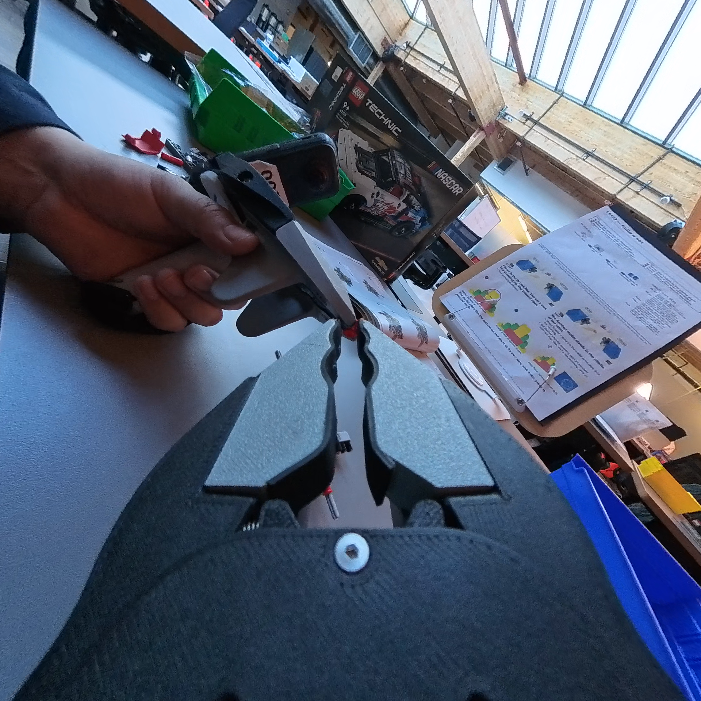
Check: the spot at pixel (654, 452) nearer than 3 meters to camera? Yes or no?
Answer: no
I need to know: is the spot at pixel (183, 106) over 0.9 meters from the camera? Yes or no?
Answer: no
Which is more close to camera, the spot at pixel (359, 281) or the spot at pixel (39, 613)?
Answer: the spot at pixel (39, 613)
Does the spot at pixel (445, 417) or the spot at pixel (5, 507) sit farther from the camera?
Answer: the spot at pixel (5, 507)
